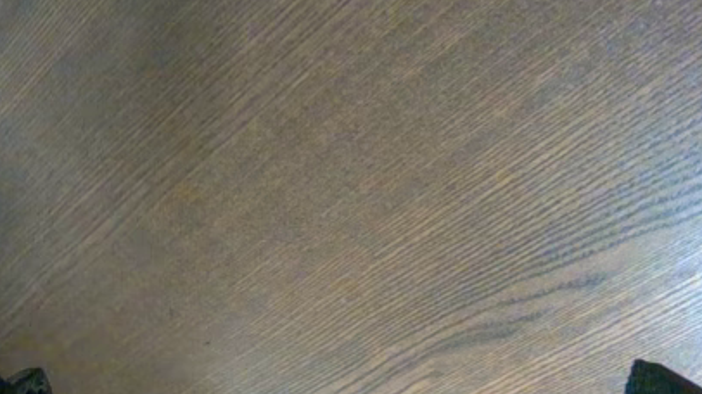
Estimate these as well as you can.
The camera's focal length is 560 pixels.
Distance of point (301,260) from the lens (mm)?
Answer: 310
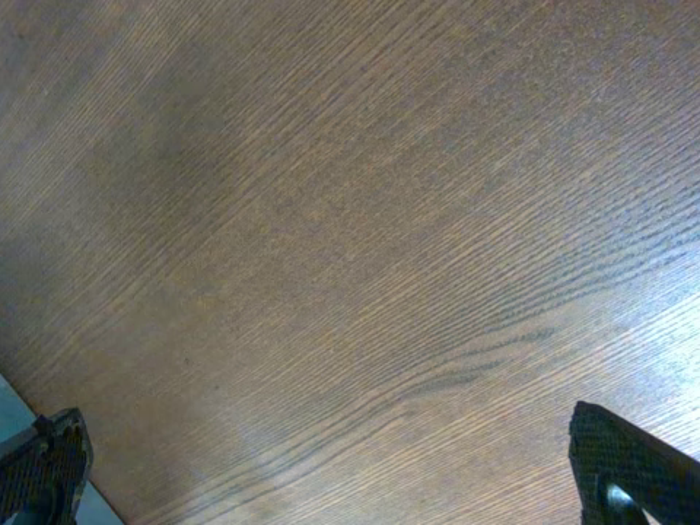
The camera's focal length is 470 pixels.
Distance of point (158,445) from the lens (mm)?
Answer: 350
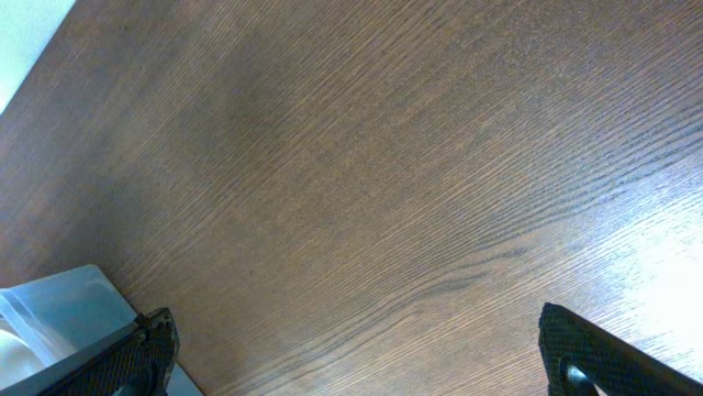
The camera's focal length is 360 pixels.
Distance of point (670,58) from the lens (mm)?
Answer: 227
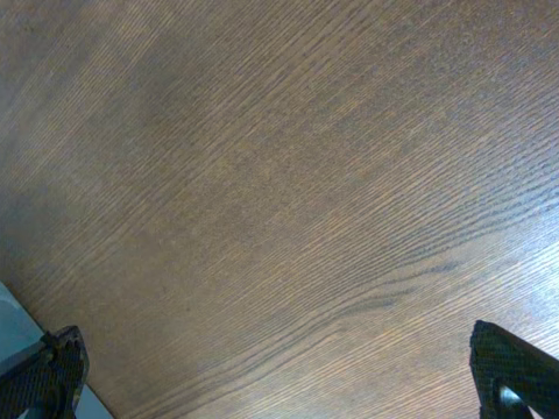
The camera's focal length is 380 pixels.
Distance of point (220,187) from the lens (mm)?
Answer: 306
